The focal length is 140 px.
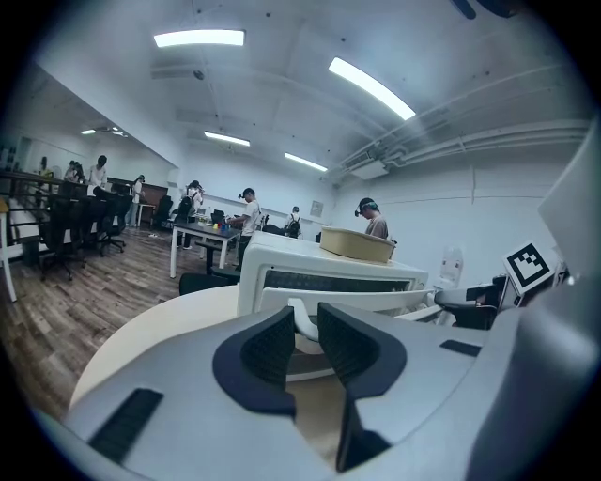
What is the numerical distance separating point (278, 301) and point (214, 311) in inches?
14.88

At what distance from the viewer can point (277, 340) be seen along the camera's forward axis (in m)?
0.080

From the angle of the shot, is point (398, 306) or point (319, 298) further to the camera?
point (398, 306)

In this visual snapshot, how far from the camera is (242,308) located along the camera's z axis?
0.511 feet

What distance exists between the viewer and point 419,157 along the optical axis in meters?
1.887

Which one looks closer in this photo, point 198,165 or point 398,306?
point 398,306

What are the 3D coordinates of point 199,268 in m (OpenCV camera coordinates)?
(-1.766, 0.538, 2.123)

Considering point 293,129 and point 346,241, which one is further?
point 293,129

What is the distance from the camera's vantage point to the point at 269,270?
0.550 ft

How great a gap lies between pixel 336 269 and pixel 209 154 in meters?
5.084

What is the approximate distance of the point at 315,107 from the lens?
211.5 cm

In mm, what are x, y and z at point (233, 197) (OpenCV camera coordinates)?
(-2042, -1189, 3938)

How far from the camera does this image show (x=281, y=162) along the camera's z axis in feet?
13.937

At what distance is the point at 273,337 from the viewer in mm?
76

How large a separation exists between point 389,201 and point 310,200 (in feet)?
8.302

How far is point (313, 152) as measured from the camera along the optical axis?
3661 millimetres

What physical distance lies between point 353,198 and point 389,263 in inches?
168.03

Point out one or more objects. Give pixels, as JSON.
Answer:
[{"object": "white door handle", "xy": [303, 319]}]
